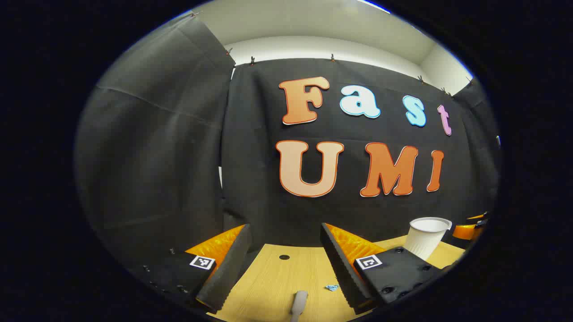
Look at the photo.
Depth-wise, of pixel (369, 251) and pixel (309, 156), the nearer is pixel (369, 251).
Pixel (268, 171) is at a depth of 76.0 cm.
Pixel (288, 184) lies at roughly 71.7 cm from the camera.
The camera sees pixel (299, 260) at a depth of 57.1 cm.
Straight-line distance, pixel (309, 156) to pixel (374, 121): 45.1 cm.
